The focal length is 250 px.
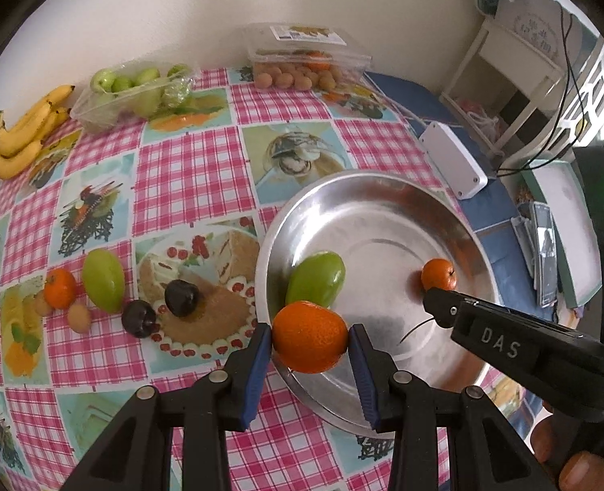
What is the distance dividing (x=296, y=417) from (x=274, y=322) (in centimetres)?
9.9

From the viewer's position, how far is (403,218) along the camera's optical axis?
244 millimetres

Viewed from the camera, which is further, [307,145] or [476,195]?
[476,195]

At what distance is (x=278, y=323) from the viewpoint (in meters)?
0.111

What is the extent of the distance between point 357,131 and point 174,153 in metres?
0.228

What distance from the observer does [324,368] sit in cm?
10.9

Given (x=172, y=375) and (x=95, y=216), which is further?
(x=95, y=216)

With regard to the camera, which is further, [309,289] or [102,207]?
[102,207]

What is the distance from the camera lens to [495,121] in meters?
0.403

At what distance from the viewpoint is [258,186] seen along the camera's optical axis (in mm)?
235

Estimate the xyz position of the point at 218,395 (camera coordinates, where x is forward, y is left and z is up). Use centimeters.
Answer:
(6.4, 2.7, -4.6)

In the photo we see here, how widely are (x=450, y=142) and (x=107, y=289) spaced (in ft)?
1.350

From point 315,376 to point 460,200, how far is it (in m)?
0.291

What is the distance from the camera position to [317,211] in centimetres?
21.5

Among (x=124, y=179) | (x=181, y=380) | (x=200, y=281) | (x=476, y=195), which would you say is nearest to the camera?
(x=181, y=380)

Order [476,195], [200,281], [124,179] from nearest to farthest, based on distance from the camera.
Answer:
[200,281]
[124,179]
[476,195]

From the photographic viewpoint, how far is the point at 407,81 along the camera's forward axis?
448mm

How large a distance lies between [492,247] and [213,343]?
0.348m

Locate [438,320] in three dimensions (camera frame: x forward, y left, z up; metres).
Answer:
(0.151, -0.096, -0.051)

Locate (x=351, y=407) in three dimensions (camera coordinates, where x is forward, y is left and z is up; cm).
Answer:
(14.8, -3.5, -11.6)

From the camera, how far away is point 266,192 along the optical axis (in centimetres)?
23.4

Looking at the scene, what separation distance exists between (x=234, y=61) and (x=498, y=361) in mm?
493

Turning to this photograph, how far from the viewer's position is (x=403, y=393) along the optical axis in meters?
0.062
